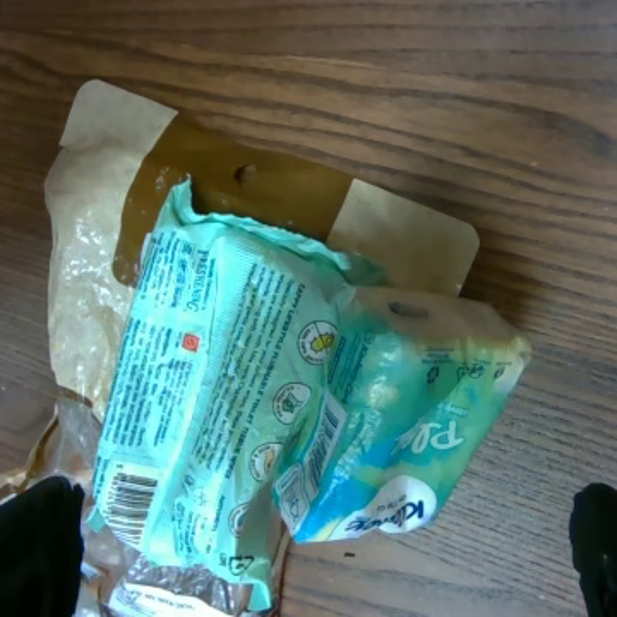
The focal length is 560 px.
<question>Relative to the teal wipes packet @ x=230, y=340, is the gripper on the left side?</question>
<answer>no</answer>
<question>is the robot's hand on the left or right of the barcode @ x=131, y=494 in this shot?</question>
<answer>right</answer>
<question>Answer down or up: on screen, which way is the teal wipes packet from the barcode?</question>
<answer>up</answer>
